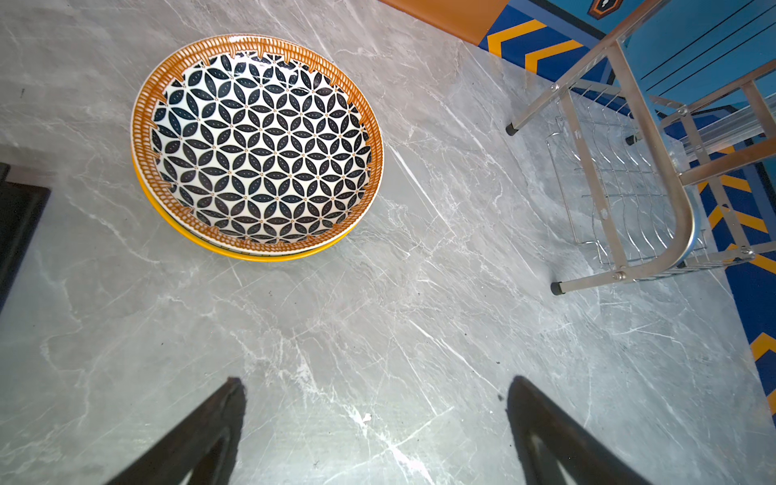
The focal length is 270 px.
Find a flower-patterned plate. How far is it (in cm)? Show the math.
Position in the image: (257, 140)
Edges: (257, 36), (257, 260)
Span in the image = 260 − 36 = 224 px
Physical span ≈ 20.6 cm
Depth = focal length × physical span / span in the image = 270 × 20.6 / 224 = 24.8 cm
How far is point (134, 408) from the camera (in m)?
0.196
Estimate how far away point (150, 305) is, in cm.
21.5
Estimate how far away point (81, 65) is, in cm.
24.4
